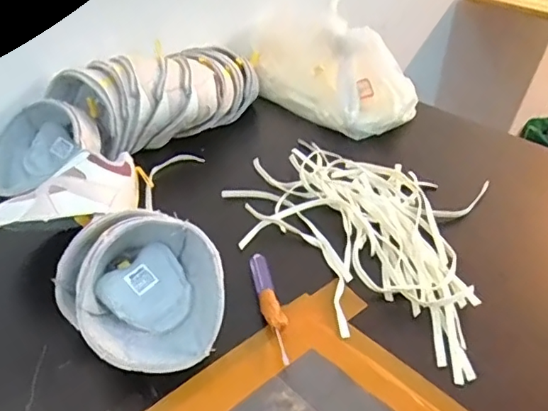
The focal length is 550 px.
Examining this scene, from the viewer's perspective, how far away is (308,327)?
1.495 feet

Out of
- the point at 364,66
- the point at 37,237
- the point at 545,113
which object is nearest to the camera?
the point at 37,237

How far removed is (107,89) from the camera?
0.624 m

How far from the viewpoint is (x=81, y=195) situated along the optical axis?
0.484 m

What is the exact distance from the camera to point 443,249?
533mm

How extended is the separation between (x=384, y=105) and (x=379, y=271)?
288 mm

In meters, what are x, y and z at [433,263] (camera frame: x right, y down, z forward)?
(0.150, 0.054, 0.517)

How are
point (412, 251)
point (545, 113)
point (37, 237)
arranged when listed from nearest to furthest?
point (412, 251) < point (37, 237) < point (545, 113)

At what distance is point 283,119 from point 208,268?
1.286 ft

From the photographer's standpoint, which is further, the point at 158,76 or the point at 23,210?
the point at 158,76

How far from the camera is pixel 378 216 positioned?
57.1 centimetres

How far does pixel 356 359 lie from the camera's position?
0.431 meters

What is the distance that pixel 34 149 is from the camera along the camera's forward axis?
2.124ft

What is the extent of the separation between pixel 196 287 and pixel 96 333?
0.272 ft

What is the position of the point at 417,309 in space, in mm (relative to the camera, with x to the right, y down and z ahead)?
(123, 89, 470)

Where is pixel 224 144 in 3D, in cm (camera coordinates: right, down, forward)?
(-6.6, -8.0, 72.6)

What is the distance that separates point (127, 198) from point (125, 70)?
20.9 cm

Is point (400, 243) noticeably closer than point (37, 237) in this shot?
Yes

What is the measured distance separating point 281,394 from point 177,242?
150 mm

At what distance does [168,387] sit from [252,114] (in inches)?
18.71

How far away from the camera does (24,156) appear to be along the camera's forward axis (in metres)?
0.641

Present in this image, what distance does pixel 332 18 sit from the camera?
0.789 metres

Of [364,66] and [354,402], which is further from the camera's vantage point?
[364,66]
